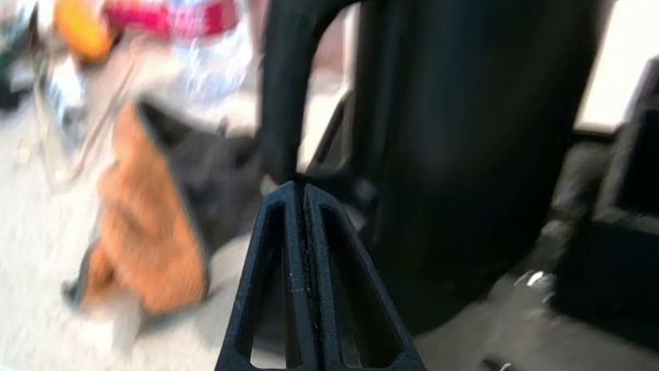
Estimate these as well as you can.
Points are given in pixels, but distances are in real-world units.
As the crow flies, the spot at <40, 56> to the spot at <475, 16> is 47.2 cm.
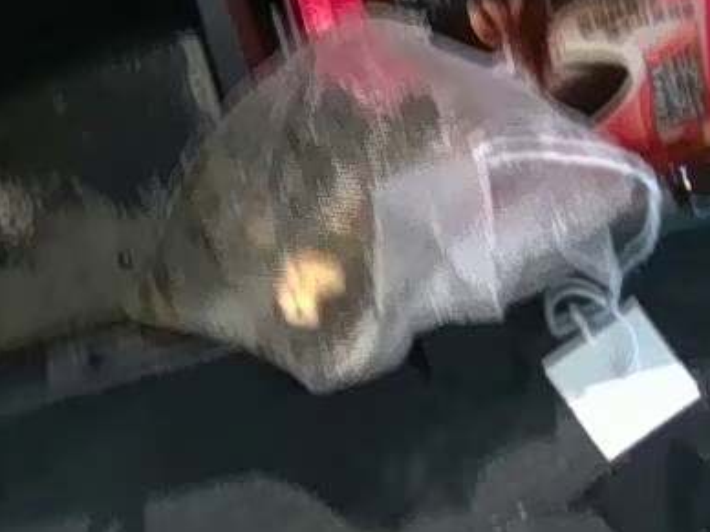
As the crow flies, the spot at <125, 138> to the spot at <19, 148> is 1.9 cm.
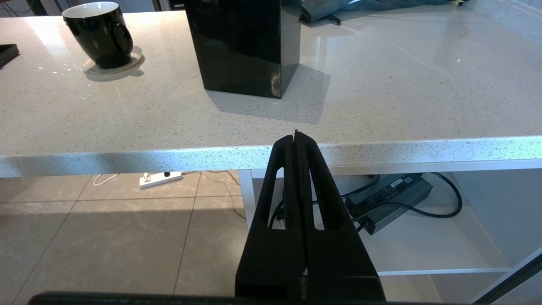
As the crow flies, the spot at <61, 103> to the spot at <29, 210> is 126.0 cm.
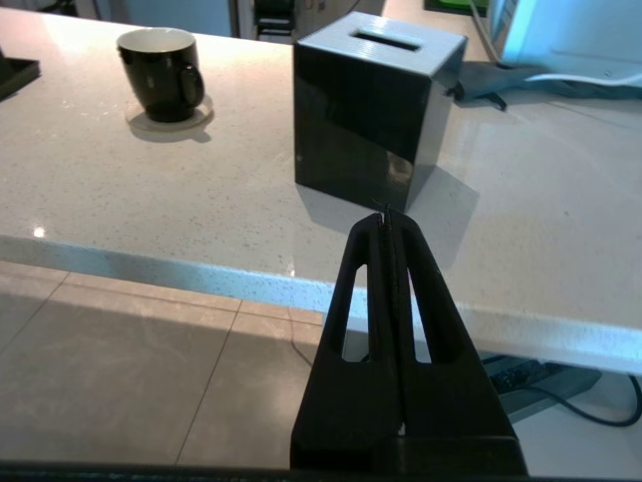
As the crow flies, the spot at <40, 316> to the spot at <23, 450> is 40.4 cm.
